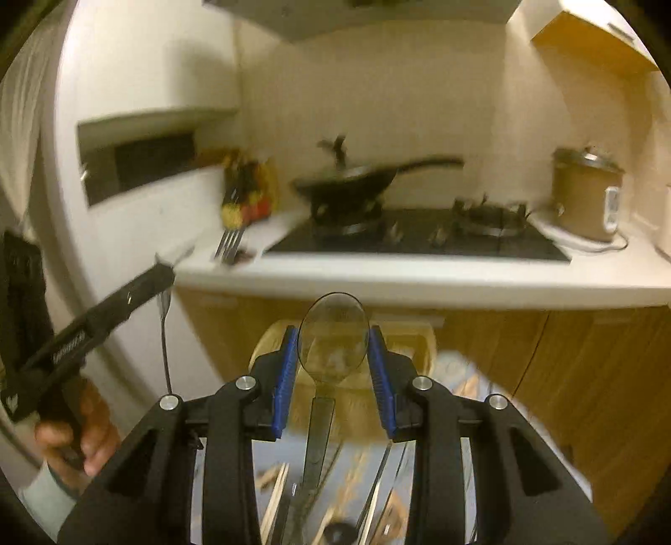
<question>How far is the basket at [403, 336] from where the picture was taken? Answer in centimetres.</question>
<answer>26.2 centimetres</answer>
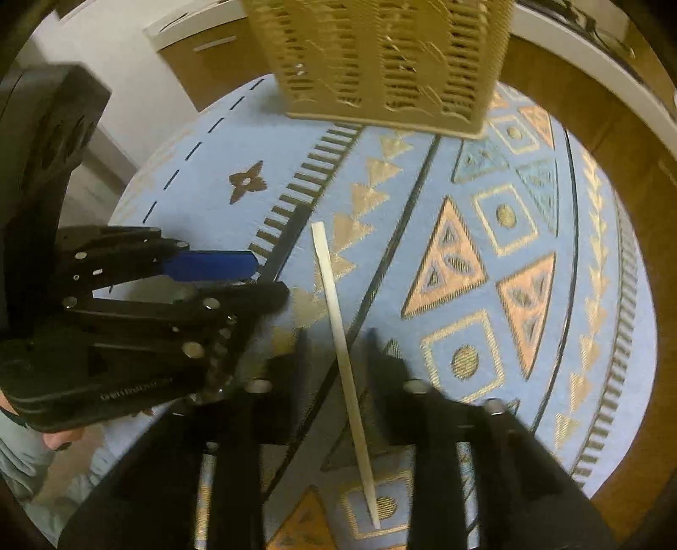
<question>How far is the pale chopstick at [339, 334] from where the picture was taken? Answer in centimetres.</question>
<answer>14.4 centimetres</answer>
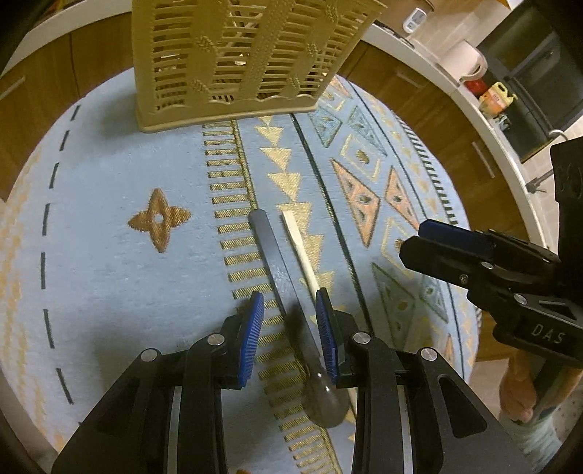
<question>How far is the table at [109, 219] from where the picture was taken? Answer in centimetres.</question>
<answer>11.2 centimetres</answer>
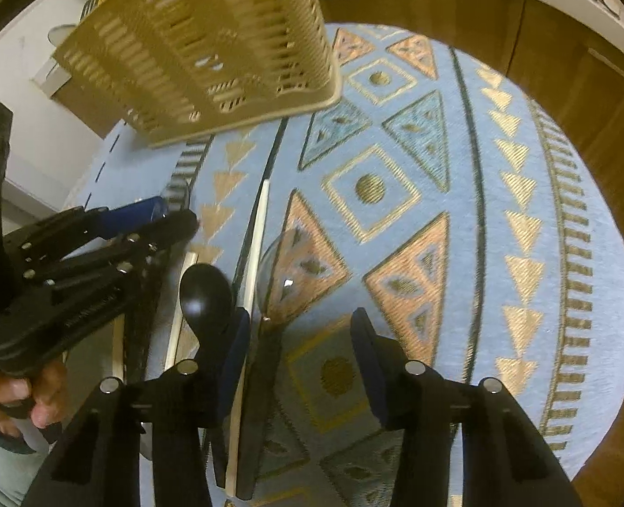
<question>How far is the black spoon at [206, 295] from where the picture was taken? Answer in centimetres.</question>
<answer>13.2 centimetres</answer>
